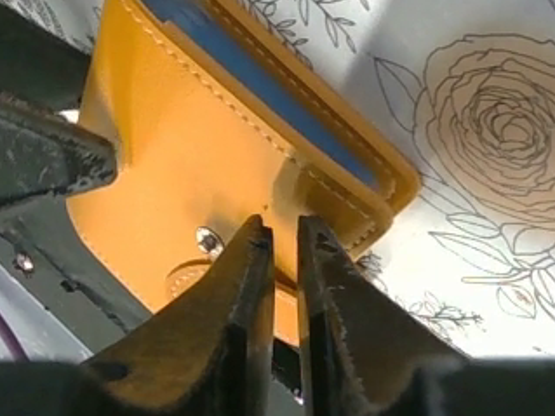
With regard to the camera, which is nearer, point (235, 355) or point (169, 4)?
point (235, 355)

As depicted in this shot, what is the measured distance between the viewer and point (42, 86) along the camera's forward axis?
191 mm

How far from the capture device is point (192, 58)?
0.142 metres

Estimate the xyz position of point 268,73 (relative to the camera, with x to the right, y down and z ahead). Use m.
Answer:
(-0.002, -0.027, 0.148)

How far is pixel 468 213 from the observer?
0.145m

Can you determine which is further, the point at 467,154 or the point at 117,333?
the point at 117,333

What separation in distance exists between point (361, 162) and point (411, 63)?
0.079 feet

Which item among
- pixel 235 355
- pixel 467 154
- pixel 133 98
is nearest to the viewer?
pixel 235 355

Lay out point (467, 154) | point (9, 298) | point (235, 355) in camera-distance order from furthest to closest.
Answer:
1. point (9, 298)
2. point (467, 154)
3. point (235, 355)

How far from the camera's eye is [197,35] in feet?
0.481

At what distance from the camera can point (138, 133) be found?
0.171 meters

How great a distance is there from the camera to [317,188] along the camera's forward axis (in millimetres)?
144

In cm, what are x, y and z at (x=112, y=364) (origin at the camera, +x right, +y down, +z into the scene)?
(-1.7, 1.6, 8.0)

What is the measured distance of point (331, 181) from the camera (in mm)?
141

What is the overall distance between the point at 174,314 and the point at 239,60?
0.216ft

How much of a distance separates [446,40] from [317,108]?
0.033 m

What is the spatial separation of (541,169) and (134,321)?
0.206 metres

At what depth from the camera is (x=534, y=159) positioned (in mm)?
127

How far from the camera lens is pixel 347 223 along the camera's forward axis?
0.477 feet

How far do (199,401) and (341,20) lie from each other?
0.084 m

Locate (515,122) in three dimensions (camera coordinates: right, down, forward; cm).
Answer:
(4.0, -1.4, 12.4)

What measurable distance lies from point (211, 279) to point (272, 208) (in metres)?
0.047

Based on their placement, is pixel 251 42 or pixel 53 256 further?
pixel 53 256
